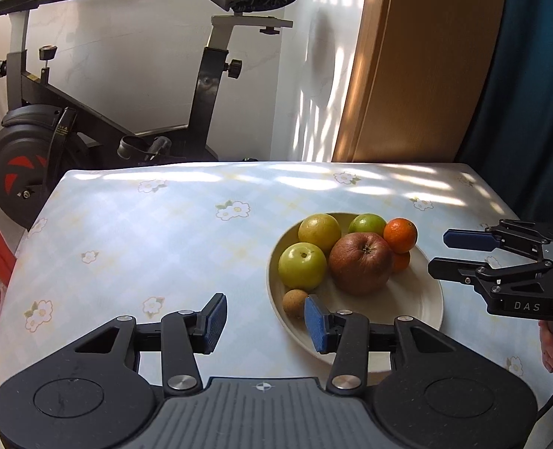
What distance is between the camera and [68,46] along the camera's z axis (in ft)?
2.033

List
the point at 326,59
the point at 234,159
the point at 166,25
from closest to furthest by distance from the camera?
1. the point at 326,59
2. the point at 166,25
3. the point at 234,159

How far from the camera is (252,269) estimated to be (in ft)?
0.993

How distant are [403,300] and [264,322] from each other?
158mm

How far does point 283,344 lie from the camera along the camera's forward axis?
24.4 cm

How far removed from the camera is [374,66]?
0.401 meters

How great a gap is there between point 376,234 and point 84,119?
772mm

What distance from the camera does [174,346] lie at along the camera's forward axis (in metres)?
0.075

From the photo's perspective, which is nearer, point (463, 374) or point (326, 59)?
point (463, 374)

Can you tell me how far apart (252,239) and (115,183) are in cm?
24.8

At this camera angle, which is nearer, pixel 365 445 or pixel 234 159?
pixel 365 445

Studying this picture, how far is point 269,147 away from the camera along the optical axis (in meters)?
1.177

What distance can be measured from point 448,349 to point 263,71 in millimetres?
1058

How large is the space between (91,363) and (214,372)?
0.185m

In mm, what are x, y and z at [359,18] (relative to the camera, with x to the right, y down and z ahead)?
(156, -377, 392)

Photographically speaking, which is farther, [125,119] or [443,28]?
[125,119]

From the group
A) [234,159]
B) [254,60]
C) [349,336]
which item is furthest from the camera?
[234,159]

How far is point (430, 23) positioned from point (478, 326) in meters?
0.484

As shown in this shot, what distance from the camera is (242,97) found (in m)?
0.984

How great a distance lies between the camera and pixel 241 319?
0.849 ft

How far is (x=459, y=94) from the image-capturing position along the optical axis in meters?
0.456

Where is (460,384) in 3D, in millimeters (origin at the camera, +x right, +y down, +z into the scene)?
(47, 40, 51)

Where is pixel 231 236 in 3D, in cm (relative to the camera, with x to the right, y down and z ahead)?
(-5.3, 1.5, 33.3)
